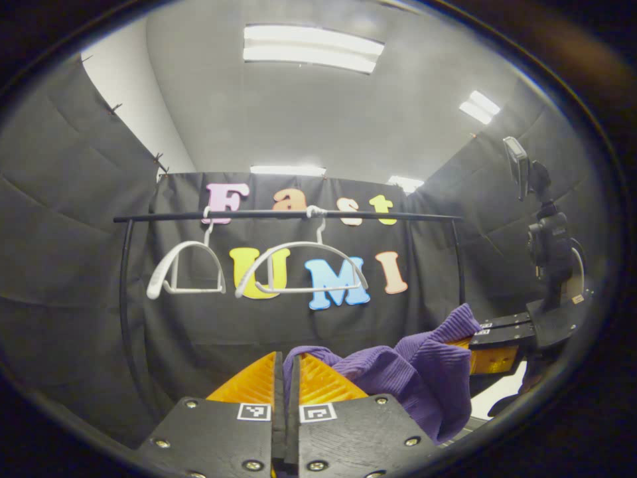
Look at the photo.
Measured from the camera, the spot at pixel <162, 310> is 0.76 m away.
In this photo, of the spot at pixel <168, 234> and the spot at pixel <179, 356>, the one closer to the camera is the spot at pixel <179, 356>.
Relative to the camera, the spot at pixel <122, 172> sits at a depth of 0.70 m.
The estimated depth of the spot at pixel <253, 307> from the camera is 0.90 m.
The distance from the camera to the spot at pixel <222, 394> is 0.06 m.
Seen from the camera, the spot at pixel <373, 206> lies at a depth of 1.33 m.
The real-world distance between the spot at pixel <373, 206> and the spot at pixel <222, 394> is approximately 1.37 m.
